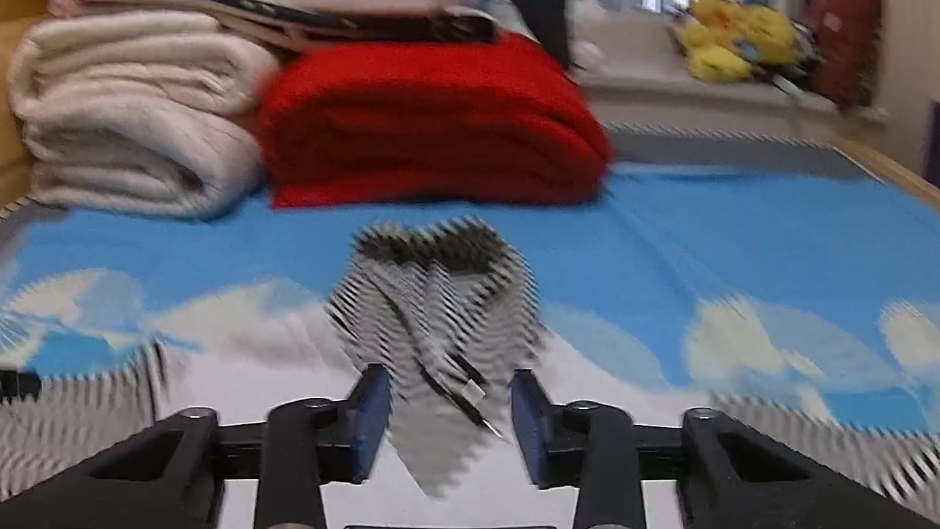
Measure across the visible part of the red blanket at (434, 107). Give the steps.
Actual size ≈ 24.9 cm
Opposite edges: (434, 45), (435, 198)
Apparent size = sqrt((435 - 434)^2 + (198 - 45)^2) = 153 px
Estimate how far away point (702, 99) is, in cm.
123.8
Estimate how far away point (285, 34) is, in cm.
85.7
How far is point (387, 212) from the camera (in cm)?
85.9
